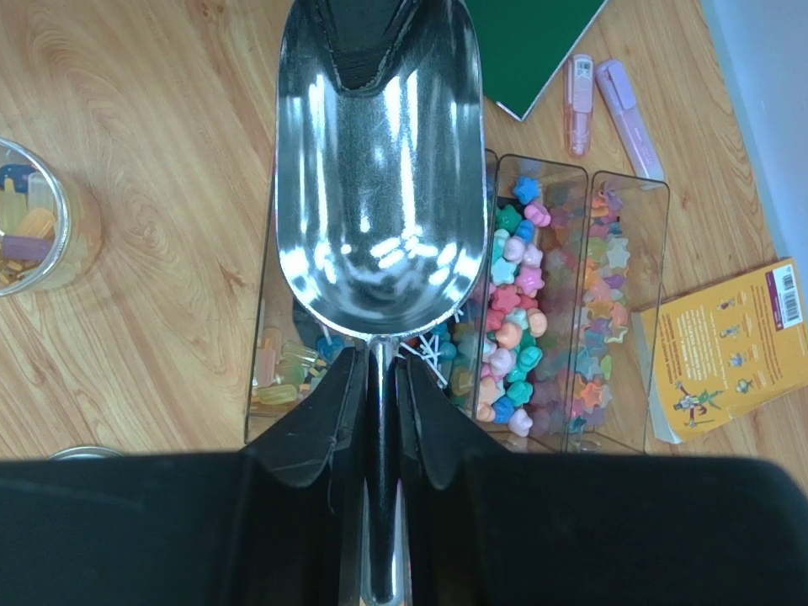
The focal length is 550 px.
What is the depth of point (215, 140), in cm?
39.6
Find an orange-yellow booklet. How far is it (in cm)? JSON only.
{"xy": [735, 354], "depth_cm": 53.0}
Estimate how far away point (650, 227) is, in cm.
51.0
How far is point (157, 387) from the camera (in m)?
0.394
